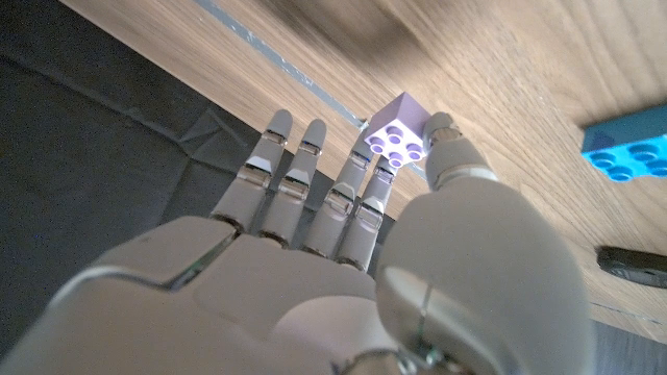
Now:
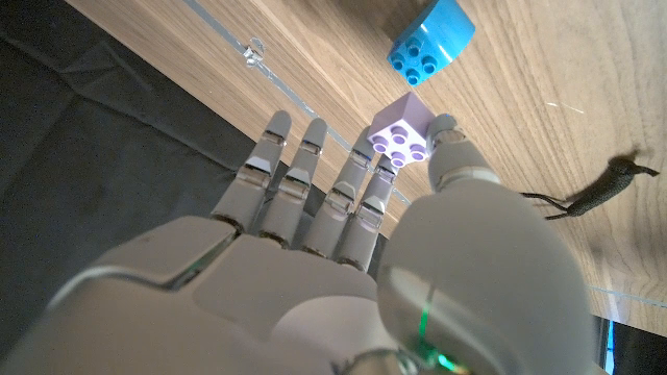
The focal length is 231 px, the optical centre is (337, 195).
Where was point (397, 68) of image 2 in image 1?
[599, 164]
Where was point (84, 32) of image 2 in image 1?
[195, 104]
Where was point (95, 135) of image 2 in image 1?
[205, 193]
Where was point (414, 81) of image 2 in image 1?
[619, 176]
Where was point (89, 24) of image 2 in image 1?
[198, 96]
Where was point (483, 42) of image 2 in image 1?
out of view
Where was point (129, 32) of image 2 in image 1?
[234, 102]
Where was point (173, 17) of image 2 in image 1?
[287, 95]
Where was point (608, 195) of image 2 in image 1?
out of view
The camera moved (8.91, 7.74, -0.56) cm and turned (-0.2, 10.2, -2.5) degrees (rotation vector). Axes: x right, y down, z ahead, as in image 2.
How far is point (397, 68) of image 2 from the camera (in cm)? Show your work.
Same point in image 1: (599, 164)
Lens distortion: small, but non-square pixels can throw off triangulation
Depth by eye ≈ 17.5 cm
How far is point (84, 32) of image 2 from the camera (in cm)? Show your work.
Same point in image 1: (195, 104)
Lens distortion: small, but non-square pixels can throw off triangulation
Depth by eye ≈ 38.8 cm
